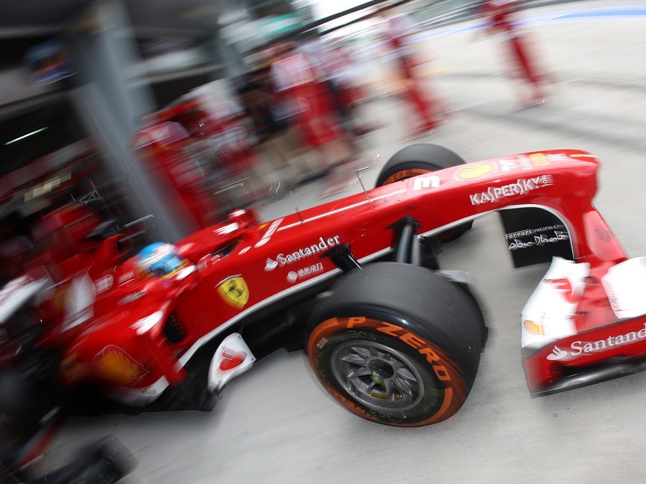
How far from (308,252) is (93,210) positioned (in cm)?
356

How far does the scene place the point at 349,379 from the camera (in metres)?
2.12

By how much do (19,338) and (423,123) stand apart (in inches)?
194

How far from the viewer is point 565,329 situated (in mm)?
1781

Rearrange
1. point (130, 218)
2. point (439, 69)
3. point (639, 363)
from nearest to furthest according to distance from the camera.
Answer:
point (639, 363)
point (130, 218)
point (439, 69)

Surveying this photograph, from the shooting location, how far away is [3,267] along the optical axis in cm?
445

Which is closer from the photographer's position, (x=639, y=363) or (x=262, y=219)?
(x=639, y=363)

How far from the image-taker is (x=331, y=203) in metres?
2.80

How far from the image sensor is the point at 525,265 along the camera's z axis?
8.35 ft

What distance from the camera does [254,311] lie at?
2.69 m

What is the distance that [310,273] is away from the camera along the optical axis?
2.60m

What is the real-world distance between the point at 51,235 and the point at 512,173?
3.78 m

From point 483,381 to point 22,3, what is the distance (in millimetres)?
4284

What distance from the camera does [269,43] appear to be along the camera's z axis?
827 centimetres

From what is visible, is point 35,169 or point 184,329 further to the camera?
point 35,169

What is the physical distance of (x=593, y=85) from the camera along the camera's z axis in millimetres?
5566

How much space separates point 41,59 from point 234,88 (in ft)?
11.2

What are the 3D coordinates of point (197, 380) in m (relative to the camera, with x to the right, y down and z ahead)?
(-0.69, 0.77, 2.64)

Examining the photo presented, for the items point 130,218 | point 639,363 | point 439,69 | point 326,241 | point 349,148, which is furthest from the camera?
point 439,69

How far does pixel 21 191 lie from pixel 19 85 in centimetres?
141

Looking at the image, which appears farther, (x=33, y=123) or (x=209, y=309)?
(x=33, y=123)

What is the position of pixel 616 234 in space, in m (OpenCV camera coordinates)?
(1.82, -0.05, 2.83)

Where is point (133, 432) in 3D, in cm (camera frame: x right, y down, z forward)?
(-111, 112, 283)
